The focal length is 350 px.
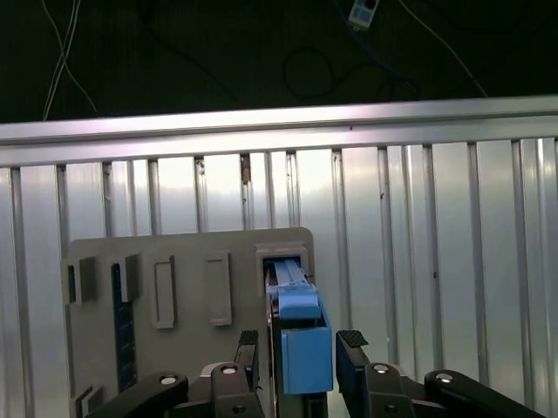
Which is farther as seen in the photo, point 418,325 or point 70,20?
point 70,20

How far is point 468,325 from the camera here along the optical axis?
302mm

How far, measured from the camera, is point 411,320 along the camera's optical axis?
0.991ft

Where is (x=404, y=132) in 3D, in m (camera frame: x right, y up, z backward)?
(0.111, 0.070, -0.301)

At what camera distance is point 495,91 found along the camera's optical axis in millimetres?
1146

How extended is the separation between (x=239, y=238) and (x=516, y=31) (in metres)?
1.349

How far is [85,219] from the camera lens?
298 millimetres

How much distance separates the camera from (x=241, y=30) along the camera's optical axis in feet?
3.693

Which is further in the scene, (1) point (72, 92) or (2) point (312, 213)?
(1) point (72, 92)

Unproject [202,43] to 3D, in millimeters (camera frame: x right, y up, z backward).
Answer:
(-243, 553, -1125)

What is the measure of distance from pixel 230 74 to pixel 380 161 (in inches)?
37.37

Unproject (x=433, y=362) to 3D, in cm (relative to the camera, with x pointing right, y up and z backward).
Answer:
(13.8, -13.2, -30.1)

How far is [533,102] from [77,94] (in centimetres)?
124.3

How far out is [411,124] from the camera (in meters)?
0.302

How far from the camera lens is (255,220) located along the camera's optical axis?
30.0cm

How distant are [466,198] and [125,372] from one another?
32.0cm

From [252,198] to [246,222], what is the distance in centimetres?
2.2

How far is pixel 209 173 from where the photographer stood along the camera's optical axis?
0.299 m

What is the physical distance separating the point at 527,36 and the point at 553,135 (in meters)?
1.157

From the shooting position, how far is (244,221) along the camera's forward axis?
0.993 feet
